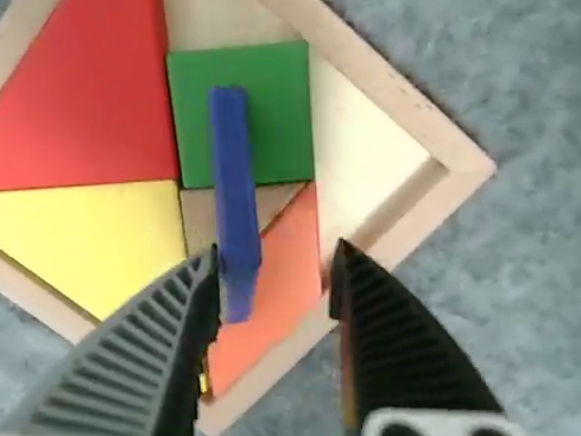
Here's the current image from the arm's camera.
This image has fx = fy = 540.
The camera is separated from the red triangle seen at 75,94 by 13.2 centimetres.
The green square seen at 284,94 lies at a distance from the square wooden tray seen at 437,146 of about 4.1 centimetres.
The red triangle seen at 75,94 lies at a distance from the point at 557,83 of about 12.1 centimetres.
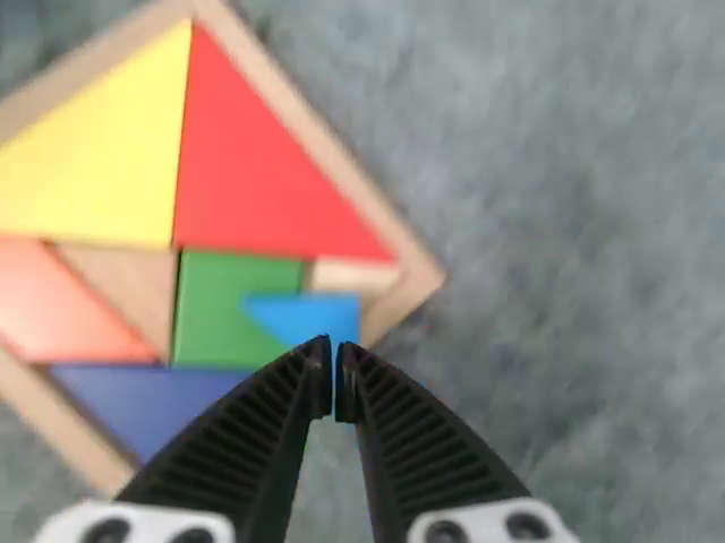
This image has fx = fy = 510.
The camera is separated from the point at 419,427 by 9.6 centimetres.
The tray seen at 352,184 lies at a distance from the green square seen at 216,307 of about 5.7 centimetres.
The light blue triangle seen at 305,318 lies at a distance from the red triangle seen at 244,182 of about 4.6 centimetres.
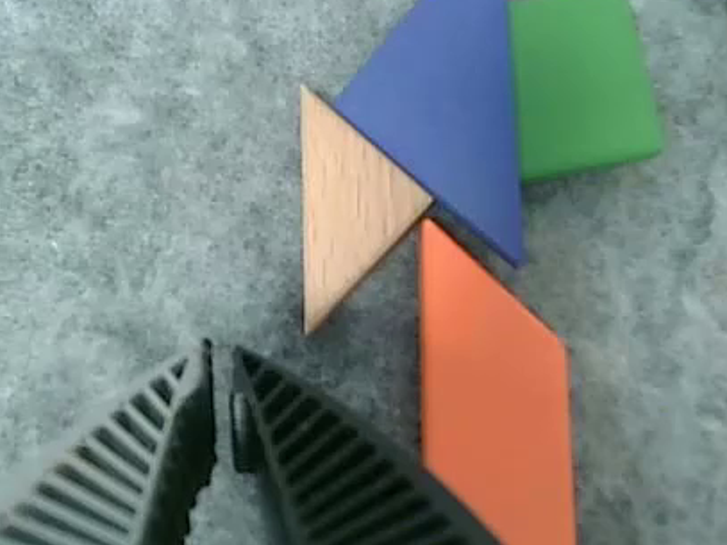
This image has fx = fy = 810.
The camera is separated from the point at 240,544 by 13.6 centimetres.
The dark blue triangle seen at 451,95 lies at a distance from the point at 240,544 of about 8.3 centimetres.
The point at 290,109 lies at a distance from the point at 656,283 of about 7.3 centimetres.
